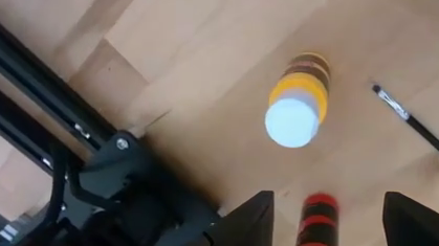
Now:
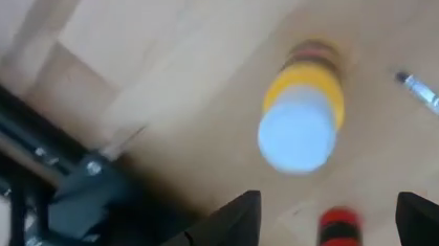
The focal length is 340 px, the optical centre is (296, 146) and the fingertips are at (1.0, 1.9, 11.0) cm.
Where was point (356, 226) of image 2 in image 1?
[335, 209]
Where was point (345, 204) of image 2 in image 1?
[327, 190]
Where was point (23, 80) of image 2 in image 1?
[70, 67]
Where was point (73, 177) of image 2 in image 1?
[103, 150]
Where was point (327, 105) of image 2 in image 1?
[316, 106]
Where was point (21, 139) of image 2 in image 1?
[63, 114]
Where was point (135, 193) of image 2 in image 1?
[152, 168]
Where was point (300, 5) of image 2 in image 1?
[302, 25]
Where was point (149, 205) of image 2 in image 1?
[164, 179]
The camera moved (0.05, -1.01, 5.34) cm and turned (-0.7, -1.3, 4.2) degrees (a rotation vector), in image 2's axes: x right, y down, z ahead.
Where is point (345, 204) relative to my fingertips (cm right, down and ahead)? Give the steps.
Same point in image 1: (327, 190)
Lens distortion: small
Corrected for the turn = (327, 190) rotated by (0.7, 1.3, -4.2) degrees = (338, 183)
Shift in y = 183 − 204 = -21 px
Pixels from centre = 183 − 146 = 37 px
Depth = (focal length × move down − pixels from centre × move ahead) ÷ shift = (340 × (-1.01) − 37 × 5.34) ÷ (-21) = (-343.4 − 197.58) ÷ (-21) = -540.98 ÷ (-21) = 25.8 cm
Right of the camera = (x − centre x) × depth ÷ focal length = (345 − 296) × 25.8 ÷ 340 = 3.7 cm
Down from the camera = (y − centre y) × depth ÷ focal length = (204 − 146) × 25.8 ÷ 340 = 4.4 cm
From the fingertips = (right, down, depth) − fingertips = (3.7, 4.4, 25.8) − (1.0, 1.9, 11.0) = (2.7, 2.5, 14.8) cm
Would the fingertips close on that exact spot? no
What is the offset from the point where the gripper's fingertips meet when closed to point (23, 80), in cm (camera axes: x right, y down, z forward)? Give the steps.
Same point in image 1: (70, 67)
Lens distortion: small
Corrected for the turn = (70, 67) rotated by (0.7, 1.3, -4.2) degrees = (75, 80)
Shift in x = 75 − 23 = 52 px
Pixels from centre = 75 − 296 = -221 px
Depth = (focal length × move right − pixels from centre × move ahead) ÷ shift = (340 × 0.05 − (-221) × 5.34) ÷ 52 = (17 − (-1180.14)) ÷ 52 = 1197.14 ÷ 52 = 23.0 cm
Right of the camera ≈ -18.7 cm
Down from the camera ≈ -4.6 cm
From the fingertips = (right, down, depth) − fingertips = (-18.7, -4.6, 23.0) − (1.0, 1.9, 11.0) = (-19.7, -6.5, 12.0) cm
Would the fingertips close on that exact spot? no
